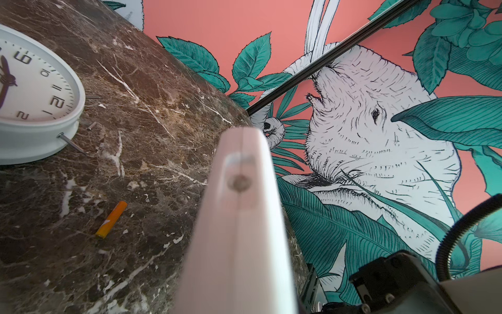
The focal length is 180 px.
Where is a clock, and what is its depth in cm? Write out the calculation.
Location: (42, 94)
Edges: (42, 45), (42, 158)
Span in the image = 158 - 45 = 113 px
Actual span: about 10.8 cm
Distance = focal length * actual span / span in the image = 180 * 10.8 / 113 = 17.2 cm
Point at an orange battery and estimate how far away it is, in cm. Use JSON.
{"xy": [105, 228], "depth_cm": 19.6}
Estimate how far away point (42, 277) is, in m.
0.152
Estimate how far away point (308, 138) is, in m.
0.814
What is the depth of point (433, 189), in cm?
58.7
